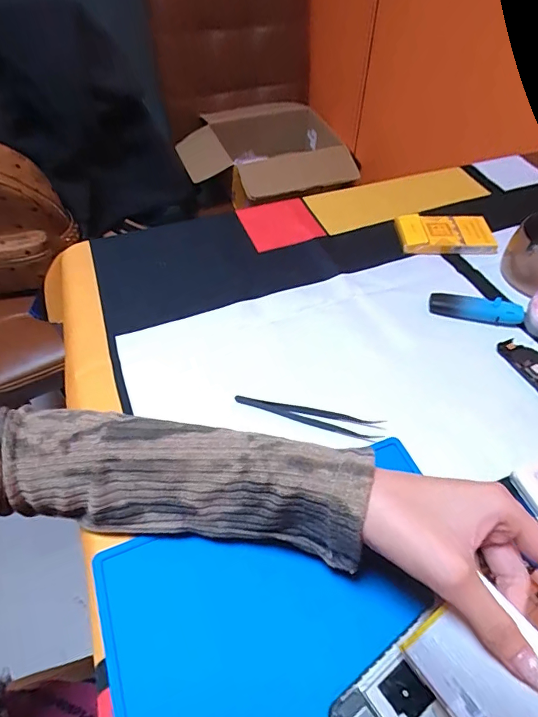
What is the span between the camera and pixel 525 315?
40.8cm

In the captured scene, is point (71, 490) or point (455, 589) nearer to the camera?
point (455, 589)

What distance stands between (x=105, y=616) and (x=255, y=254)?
1.188ft

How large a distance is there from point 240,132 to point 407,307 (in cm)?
81.3

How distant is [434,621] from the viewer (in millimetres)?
225

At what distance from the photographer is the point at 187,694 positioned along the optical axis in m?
0.247

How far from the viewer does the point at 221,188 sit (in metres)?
1.068

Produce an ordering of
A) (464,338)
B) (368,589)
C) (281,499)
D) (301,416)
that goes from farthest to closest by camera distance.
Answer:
1. (464,338)
2. (301,416)
3. (368,589)
4. (281,499)

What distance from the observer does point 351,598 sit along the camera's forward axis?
266mm

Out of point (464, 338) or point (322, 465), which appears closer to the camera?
point (322, 465)

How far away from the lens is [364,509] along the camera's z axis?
0.216 meters

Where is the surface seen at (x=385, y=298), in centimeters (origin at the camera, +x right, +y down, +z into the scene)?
(11.6, -5.9, 43.2)

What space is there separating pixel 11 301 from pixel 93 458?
30.09 inches

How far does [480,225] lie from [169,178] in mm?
830

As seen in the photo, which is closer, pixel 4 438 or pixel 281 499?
pixel 281 499

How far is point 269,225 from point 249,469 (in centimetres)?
33.9

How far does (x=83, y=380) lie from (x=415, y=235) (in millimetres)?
370

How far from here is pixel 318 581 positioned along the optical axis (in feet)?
0.891

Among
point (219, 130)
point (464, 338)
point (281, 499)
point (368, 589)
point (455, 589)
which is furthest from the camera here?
point (219, 130)

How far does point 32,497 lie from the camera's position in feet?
0.903

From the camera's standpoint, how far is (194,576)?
0.904ft

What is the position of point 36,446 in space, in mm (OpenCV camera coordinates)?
(-145, 54, 271)

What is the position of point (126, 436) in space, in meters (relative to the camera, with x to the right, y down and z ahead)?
(-0.087, 0.048, 0.267)
